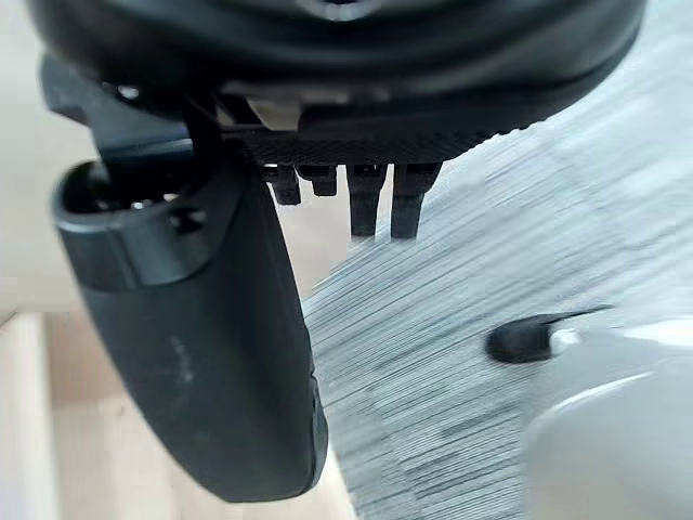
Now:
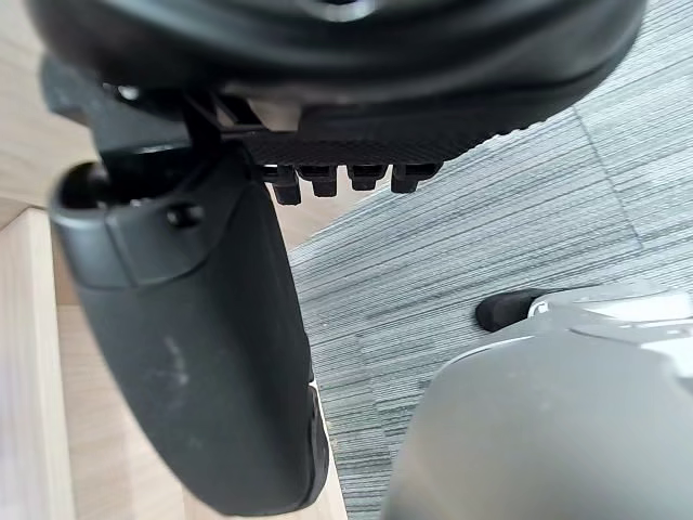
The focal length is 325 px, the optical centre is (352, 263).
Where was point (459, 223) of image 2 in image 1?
[452, 259]
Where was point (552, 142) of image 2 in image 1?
[528, 171]
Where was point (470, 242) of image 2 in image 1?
[467, 275]
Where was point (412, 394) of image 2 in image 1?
[436, 446]
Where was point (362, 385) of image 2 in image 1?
[381, 444]
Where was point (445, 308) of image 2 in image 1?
[453, 346]
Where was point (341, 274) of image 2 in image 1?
[344, 325]
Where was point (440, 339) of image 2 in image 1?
[455, 380]
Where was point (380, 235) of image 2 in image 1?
[376, 281]
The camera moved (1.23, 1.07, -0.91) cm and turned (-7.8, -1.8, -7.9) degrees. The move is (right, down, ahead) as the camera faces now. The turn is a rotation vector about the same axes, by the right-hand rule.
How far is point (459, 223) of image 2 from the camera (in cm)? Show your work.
In image 1: (452, 259)
Lens distortion: small
Corrected for the turn = (452, 259) rotated by (7.8, 1.8, 7.9) degrees = (467, 229)
Disparity in x = 467 − 459 = 8 px, too small to triangulate
Estimated depth ≈ 57.9 cm
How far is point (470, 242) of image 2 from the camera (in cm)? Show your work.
In image 1: (467, 275)
Lens distortion: small
Corrected for the turn = (467, 275) rotated by (7.8, 1.8, 7.9) degrees = (479, 247)
Disparity in x = 479 − 470 = 9 px, too small to triangulate
Estimated depth ≈ 56.9 cm
